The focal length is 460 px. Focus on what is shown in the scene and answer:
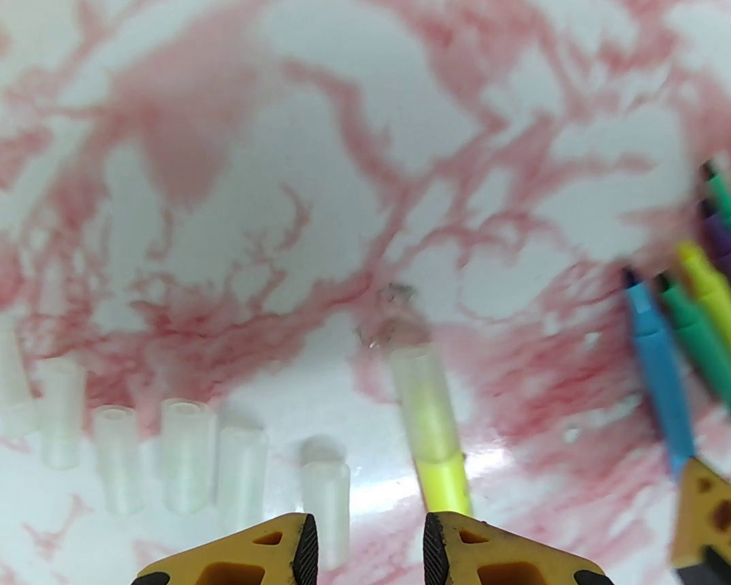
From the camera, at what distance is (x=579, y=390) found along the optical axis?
6.09 inches

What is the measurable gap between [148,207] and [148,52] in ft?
0.175

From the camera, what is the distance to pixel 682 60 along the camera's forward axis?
0.488 feet

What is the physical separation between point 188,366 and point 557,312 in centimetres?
12.3

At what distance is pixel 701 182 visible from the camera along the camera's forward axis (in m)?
0.155

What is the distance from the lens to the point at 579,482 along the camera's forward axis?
0.524 ft

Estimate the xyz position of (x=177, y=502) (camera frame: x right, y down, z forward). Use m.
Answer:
(-0.066, 0.073, 0.138)

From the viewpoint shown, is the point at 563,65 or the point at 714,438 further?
the point at 714,438

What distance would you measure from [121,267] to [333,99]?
84 millimetres

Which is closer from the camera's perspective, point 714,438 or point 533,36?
point 533,36

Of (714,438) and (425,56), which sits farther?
(714,438)

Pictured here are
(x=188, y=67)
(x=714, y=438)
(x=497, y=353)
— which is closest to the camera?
(x=188, y=67)

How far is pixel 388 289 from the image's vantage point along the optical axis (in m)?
0.141

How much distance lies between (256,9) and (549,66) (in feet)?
0.338

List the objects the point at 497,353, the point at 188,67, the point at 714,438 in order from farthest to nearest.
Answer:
the point at 714,438 > the point at 497,353 > the point at 188,67

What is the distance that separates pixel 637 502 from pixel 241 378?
0.181 meters

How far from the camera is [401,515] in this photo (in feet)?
0.492

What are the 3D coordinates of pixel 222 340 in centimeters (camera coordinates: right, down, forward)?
(-4.3, 1.5, 13.6)

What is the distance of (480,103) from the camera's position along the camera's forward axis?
13.9 centimetres

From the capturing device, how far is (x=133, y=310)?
13.1 centimetres

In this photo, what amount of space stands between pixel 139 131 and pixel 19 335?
0.082m

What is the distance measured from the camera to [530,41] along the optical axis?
5.47 inches

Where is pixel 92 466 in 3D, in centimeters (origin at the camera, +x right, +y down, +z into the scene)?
(-9.8, 6.1, 13.3)
